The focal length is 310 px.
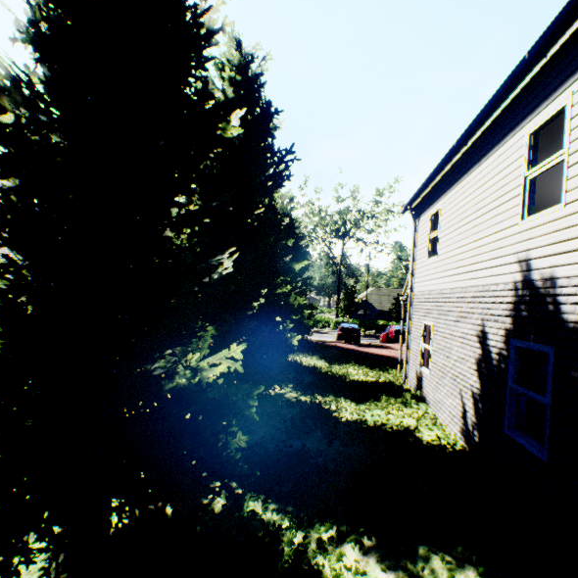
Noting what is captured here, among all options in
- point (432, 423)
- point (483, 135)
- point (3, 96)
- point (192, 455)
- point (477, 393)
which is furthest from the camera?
point (432, 423)

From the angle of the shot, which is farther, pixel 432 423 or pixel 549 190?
pixel 549 190

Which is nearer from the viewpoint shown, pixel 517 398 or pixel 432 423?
pixel 517 398

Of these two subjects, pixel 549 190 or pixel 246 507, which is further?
pixel 549 190

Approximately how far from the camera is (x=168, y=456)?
4.39 metres

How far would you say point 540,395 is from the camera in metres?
4.51

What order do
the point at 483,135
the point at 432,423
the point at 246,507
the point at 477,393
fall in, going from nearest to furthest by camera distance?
1. the point at 246,507
2. the point at 477,393
3. the point at 483,135
4. the point at 432,423

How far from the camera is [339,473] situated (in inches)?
247

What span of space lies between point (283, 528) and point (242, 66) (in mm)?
12047

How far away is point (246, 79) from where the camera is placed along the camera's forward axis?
34.8 ft

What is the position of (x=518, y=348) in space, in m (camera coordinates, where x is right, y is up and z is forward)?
(3.85, -1.01, 5.21)

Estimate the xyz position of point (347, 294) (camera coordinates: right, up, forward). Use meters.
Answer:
(8.40, -0.90, 45.36)

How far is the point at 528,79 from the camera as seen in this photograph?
5.14 metres

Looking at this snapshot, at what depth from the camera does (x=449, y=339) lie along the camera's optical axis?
792cm

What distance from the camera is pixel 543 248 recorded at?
15.3 feet

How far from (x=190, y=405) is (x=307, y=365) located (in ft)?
35.4

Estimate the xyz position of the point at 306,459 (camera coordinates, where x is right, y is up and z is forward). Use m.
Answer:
(0.38, -3.85, 6.90)

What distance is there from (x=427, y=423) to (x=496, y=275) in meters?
4.16

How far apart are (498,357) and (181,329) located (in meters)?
5.47

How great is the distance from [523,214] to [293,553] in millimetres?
6429

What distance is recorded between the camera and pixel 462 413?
22.4ft

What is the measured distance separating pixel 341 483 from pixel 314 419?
114 inches

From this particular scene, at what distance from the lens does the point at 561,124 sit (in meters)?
6.20
